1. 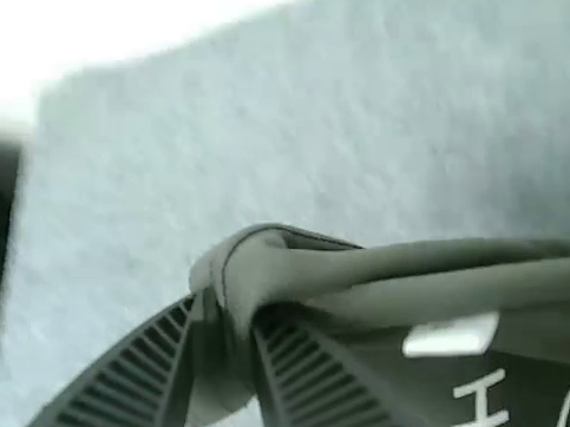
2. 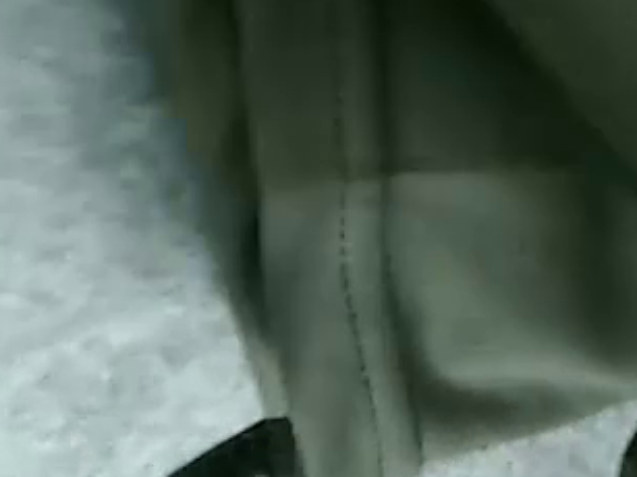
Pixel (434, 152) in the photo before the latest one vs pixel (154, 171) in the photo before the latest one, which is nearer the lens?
pixel (434, 152) in the photo before the latest one
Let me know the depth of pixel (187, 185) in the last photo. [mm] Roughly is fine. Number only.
129
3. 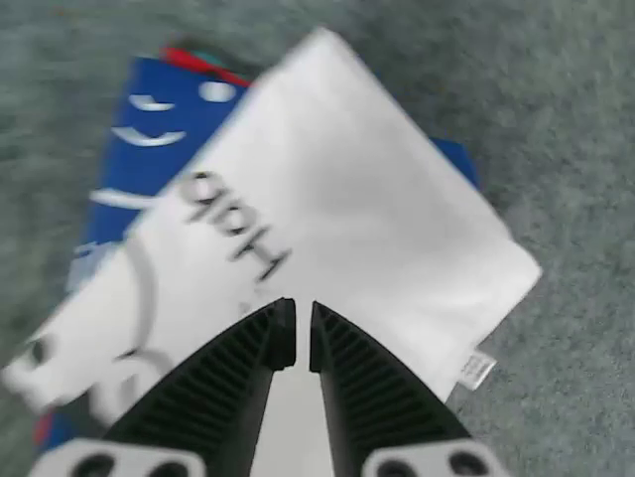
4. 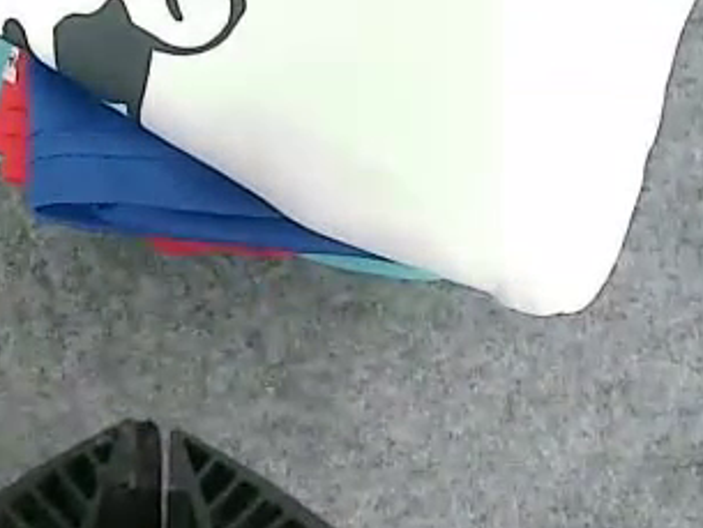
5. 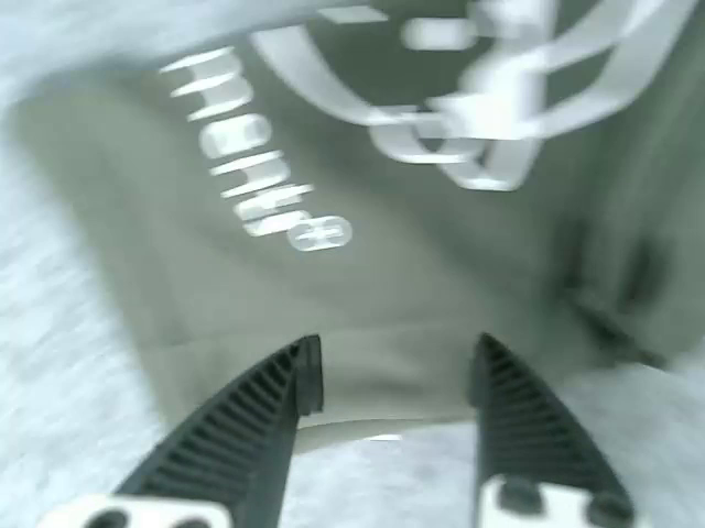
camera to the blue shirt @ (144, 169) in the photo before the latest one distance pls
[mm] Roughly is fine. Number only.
217
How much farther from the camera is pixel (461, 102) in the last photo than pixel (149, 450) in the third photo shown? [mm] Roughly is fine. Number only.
100
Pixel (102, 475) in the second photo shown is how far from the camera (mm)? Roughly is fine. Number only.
148
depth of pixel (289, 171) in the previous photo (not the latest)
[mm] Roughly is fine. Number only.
212
